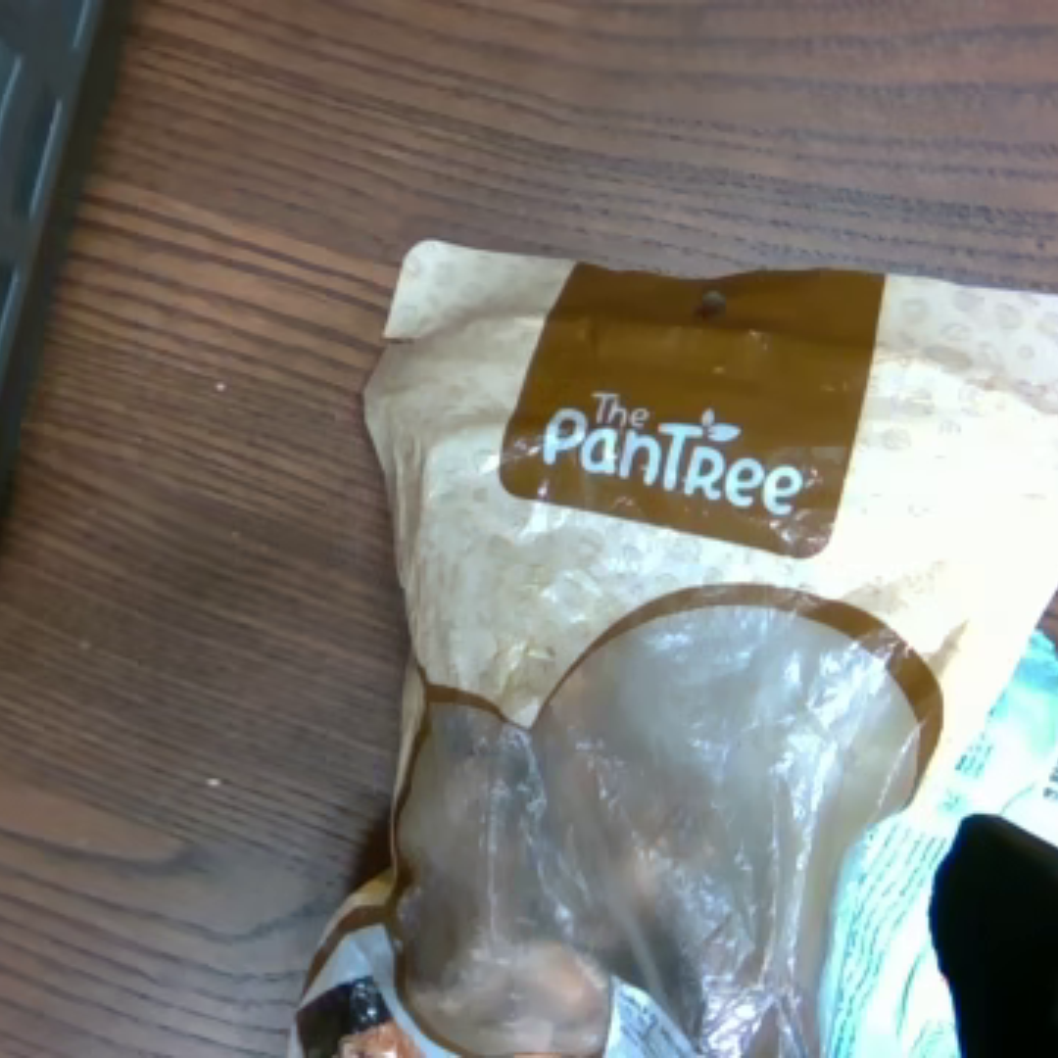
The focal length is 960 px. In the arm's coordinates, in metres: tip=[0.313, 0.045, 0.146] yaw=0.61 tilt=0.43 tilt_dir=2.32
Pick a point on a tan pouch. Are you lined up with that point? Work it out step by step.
Tan pouch: at (742, 589)
Going straight down, the gripper lands at: (452, 674)
Gap right in the image ≈ 0.059 m
Gap up in the image ≈ 0.020 m
Image right, in the arm's axes = (cos(yaw), sin(yaw)) = (cos(0.61), sin(0.61)) = (0.820, 0.573)
Image up, in the arm's axes = (-sin(yaw), cos(yaw)) = (-0.573, 0.820)
Move = gap right · image right + gap up · image up = 0.059 · (0.820, 0.573) + 0.020 · (-0.573, 0.820) = (0.037, 0.050) m
Target = tip + move = (0.313, 0.045) + (0.037, 0.050) = (0.350, 0.095) m
Length of the move = √(0.037² + 0.050²) = 0.062 m
Lined up (within 0.02 m)? 0.062 ≥ 0.02, so no
